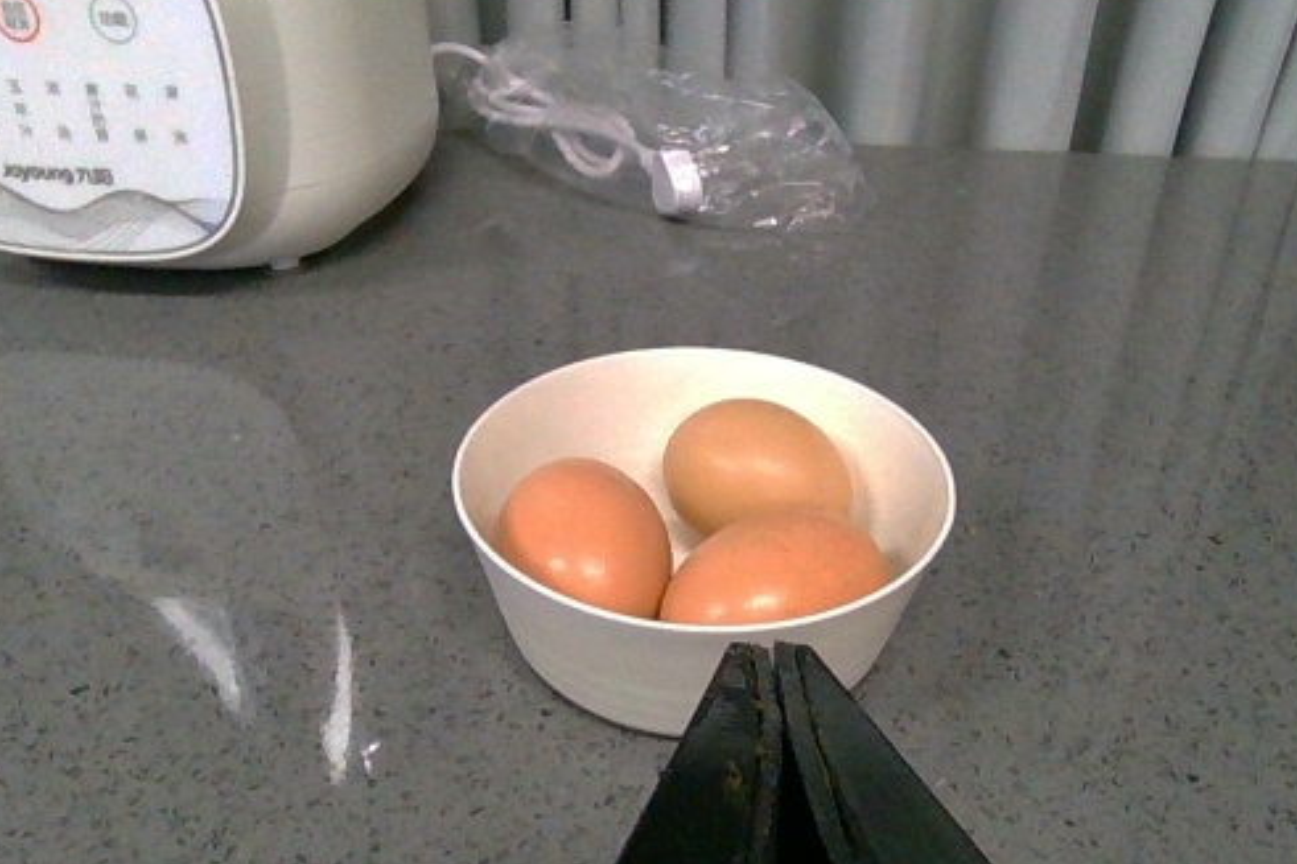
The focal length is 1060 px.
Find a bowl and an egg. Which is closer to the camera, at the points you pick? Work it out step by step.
Bowl: at (637, 675), depth ≈ 22.0 cm
Egg: at (743, 458), depth ≈ 27.3 cm
Depths: 22.0 < 27.3
Answer: bowl
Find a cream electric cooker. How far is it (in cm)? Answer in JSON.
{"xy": [133, 17], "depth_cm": 36.9}
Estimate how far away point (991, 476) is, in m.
0.338
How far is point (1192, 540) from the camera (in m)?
0.311
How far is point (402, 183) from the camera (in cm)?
50.2
